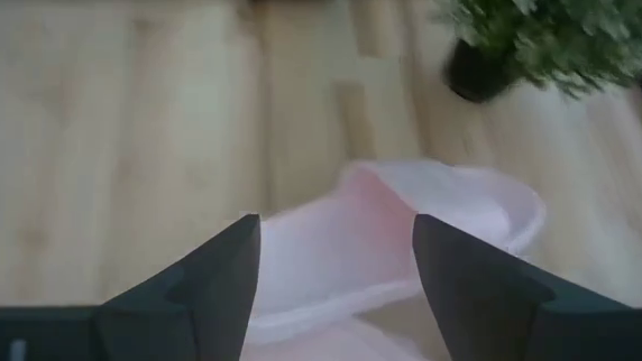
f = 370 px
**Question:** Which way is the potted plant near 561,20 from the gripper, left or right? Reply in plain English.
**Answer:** Relative to the gripper, the potted plant near 561,20 is on the right.

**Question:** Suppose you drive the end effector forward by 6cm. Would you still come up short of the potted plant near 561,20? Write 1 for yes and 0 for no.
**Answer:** 1

